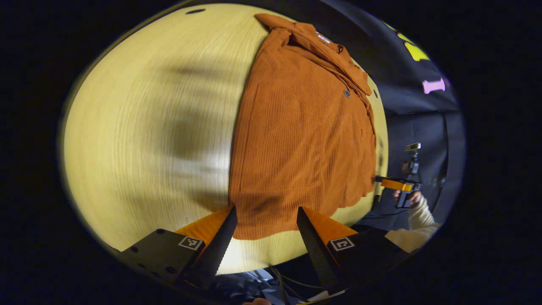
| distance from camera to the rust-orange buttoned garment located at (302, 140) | 167 millimetres |
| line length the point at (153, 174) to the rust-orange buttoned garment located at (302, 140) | 178 millimetres |
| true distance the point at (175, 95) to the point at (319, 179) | 217 millimetres |
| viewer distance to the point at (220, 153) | 131 millimetres |
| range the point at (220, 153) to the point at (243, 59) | 139 millimetres |
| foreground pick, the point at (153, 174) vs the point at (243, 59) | the point at (153, 174) |
